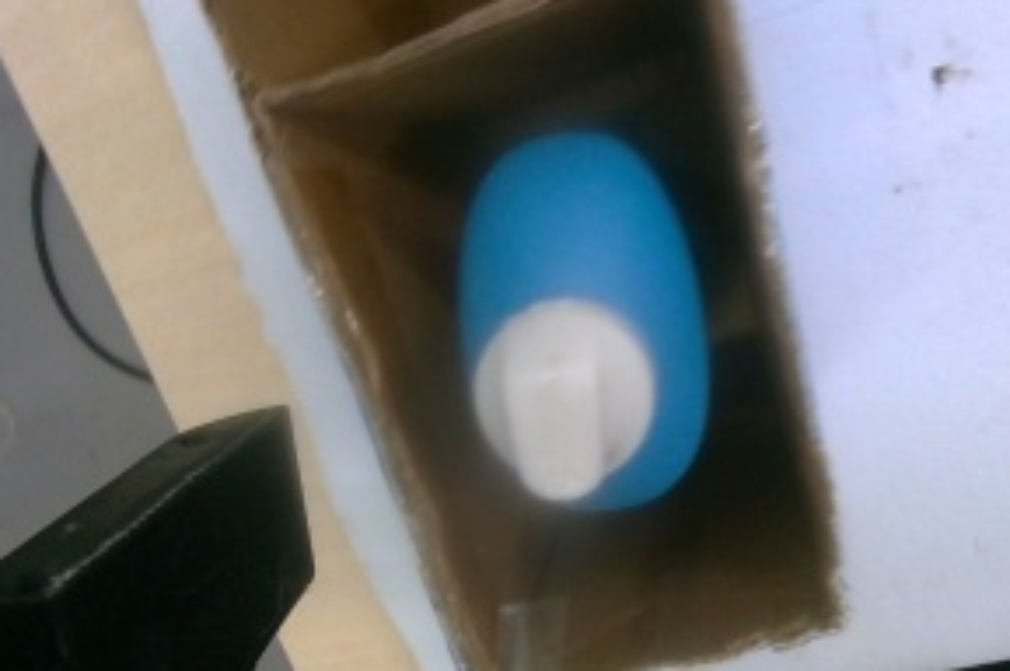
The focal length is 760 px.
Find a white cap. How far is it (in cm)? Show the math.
Location: (560, 382)
Edge pixels: (505, 323), (624, 459)
Apparent size = √((624 - 505)² + (459 - 323)²) = 181 px
True size ≈ 3.2 cm
Distance = focal length · true size / apparent size = 760 · 3.2 / 181 = 13.4 cm
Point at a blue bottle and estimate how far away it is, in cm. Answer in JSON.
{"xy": [581, 309], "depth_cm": 13.5}
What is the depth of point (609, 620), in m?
0.216
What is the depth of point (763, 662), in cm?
36.4
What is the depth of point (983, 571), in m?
0.337
